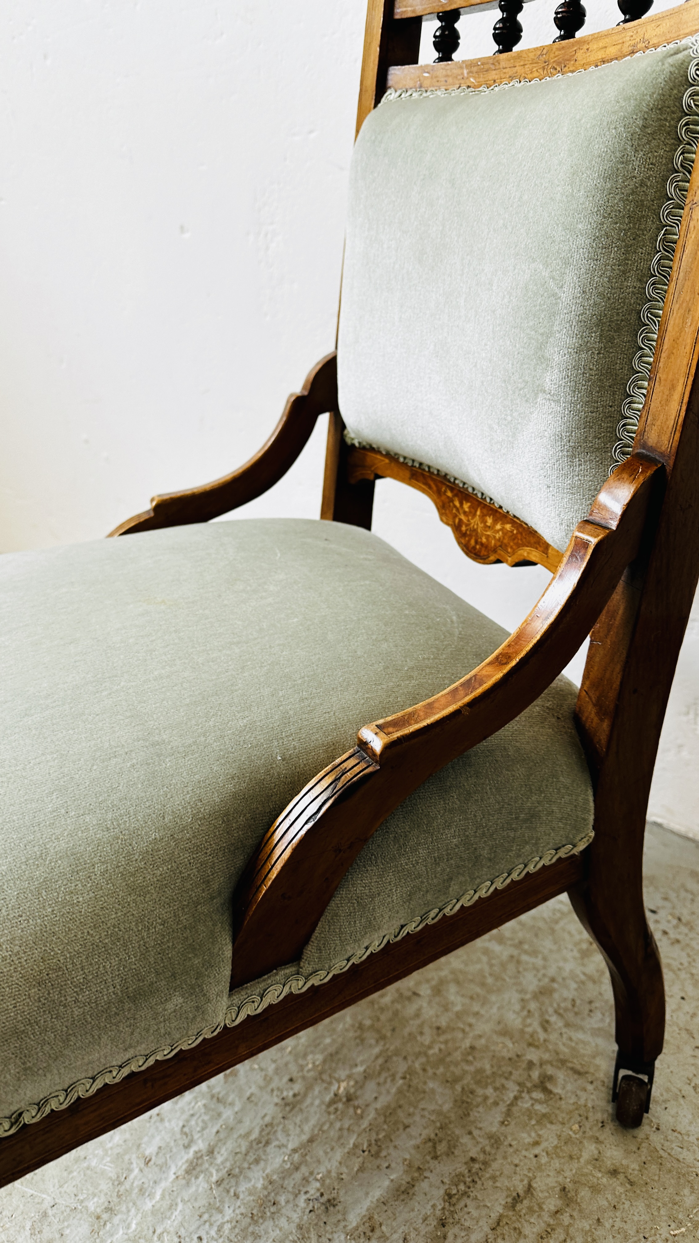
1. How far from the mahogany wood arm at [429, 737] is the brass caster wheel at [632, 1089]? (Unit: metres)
0.489 m
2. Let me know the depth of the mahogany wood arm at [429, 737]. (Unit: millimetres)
740 mm
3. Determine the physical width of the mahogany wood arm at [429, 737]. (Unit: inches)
1.7 in
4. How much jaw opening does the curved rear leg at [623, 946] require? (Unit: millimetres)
43 mm
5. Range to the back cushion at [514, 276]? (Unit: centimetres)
85.3 cm
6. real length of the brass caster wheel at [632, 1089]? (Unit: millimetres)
63 mm
